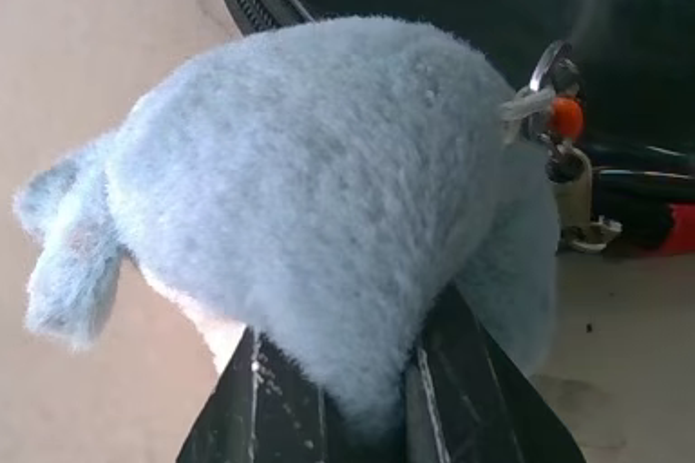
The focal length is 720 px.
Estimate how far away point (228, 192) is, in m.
0.073
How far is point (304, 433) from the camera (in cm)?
6.2
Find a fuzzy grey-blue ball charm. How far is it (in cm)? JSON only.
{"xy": [317, 196], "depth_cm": 7.0}
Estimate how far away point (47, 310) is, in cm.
9.4
